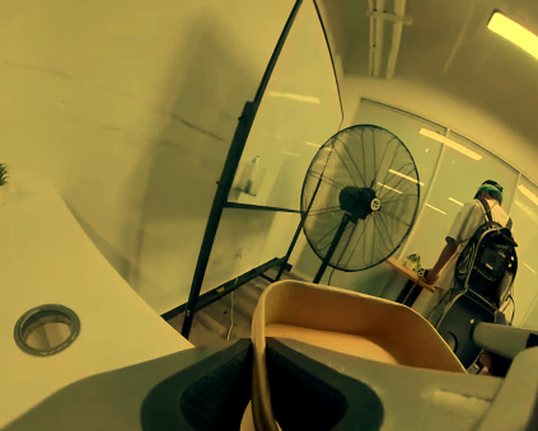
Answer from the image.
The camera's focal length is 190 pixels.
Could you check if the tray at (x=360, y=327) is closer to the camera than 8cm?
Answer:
No.
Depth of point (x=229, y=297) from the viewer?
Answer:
Approx. 146.2cm.
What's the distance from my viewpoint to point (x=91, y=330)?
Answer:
Approx. 12.3cm.
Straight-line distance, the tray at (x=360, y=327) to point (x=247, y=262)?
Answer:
Approx. 165.8cm.
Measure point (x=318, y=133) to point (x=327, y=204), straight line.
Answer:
Approx. 48.7cm.
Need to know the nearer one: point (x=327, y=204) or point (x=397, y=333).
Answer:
Point (x=397, y=333).
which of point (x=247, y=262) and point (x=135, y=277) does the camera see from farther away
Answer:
Point (x=247, y=262).
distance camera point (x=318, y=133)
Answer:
Approx. 116.6cm.
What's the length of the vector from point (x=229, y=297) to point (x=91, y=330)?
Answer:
Approx. 145.9cm.
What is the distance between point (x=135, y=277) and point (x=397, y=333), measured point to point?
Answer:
Approx. 91.8cm.
